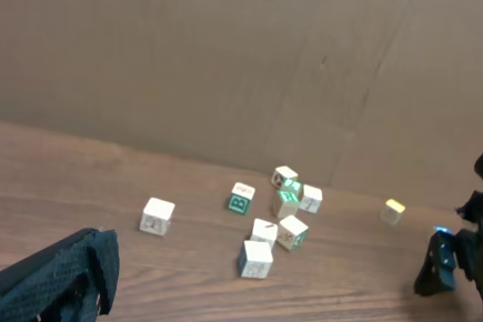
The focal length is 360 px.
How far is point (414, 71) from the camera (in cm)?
63.5
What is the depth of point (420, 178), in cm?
73.8
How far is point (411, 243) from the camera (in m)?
0.606
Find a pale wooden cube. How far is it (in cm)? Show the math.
Location: (293, 231)
Edge pixels: (281, 244), (299, 221)
Size in pixels = sqrt((299 - 281)^2 + (244 - 221)^2) = 29 px
True size ≈ 4.0 cm
Depth = focal length * true size / size in pixels = 360 * 4.0 / 29 = 49.7 cm
